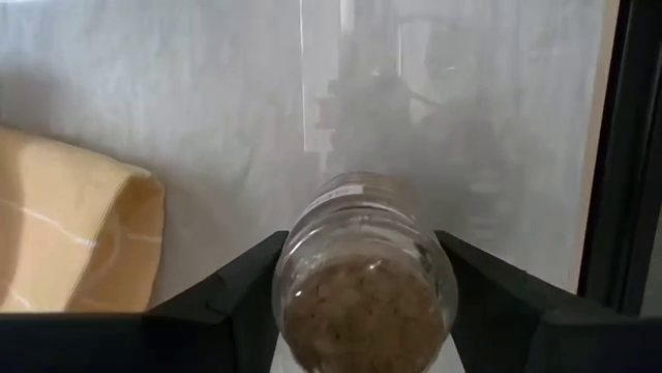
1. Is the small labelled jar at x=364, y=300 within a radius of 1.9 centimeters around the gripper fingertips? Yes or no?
No.
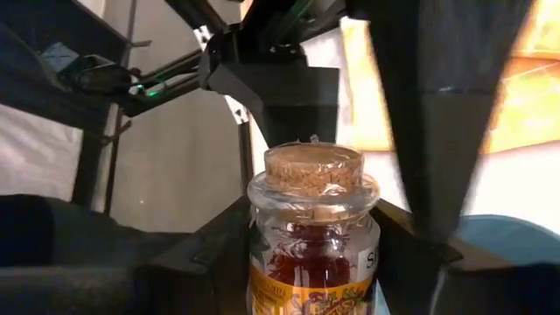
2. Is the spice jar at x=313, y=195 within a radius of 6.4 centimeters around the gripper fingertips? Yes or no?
Yes.
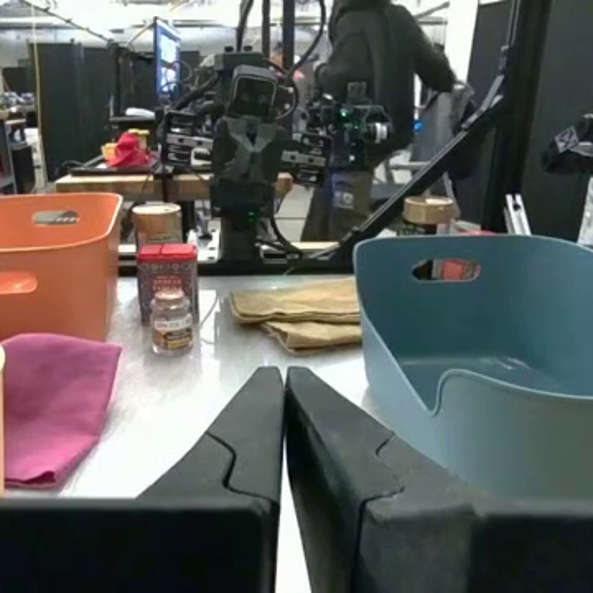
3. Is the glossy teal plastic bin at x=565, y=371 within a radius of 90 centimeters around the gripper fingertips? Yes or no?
Yes.
